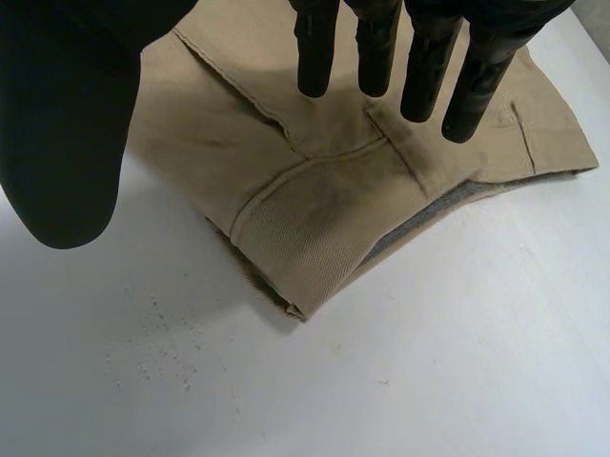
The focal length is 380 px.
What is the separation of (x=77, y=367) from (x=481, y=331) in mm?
190

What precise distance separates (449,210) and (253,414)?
0.526 ft

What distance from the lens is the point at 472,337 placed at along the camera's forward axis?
0.651 ft

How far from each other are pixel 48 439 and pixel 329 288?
97 millimetres

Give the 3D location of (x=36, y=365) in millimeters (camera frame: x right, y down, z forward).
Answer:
(-77, 41, 109)

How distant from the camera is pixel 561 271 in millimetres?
266

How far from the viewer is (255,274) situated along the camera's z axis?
0.146 meters

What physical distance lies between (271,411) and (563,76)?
1.862ft

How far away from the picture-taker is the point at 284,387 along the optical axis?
140 mm

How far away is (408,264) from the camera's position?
0.640 ft

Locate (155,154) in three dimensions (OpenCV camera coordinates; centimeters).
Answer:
(-5.7, -2.8, 14.6)

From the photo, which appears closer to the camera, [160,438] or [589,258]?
[160,438]

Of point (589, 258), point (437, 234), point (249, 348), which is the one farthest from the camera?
point (589, 258)

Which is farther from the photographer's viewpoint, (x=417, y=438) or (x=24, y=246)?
(x=417, y=438)

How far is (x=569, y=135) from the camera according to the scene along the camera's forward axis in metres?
0.330

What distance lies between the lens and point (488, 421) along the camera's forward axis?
0.184 meters

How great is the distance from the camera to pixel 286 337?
0.147 metres

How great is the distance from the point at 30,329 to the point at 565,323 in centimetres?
29.1

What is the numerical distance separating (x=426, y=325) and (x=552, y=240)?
15.7 cm

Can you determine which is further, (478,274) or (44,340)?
(478,274)

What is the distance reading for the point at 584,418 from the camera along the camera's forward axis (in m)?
0.222

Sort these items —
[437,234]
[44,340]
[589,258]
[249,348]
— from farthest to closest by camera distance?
[589,258], [437,234], [249,348], [44,340]

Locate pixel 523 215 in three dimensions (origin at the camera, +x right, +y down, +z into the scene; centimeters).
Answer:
(16.0, -0.7, 26.8)
